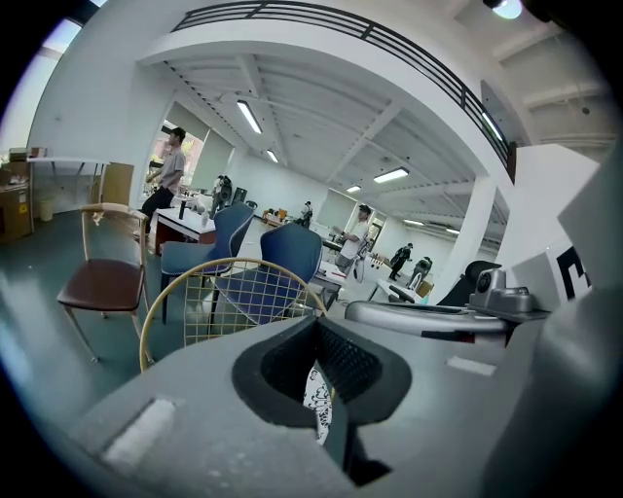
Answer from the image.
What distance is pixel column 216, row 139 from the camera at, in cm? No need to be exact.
348 centimetres, roughly.
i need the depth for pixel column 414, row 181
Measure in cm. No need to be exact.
I'd estimate 276 centimetres.
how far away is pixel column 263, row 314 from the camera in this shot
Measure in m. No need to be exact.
That's 0.64 metres.
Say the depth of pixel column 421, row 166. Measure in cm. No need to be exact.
It's roughly 213 centimetres from the lens.
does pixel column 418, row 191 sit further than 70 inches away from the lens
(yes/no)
yes
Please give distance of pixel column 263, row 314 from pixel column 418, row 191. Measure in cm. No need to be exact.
~394 centimetres
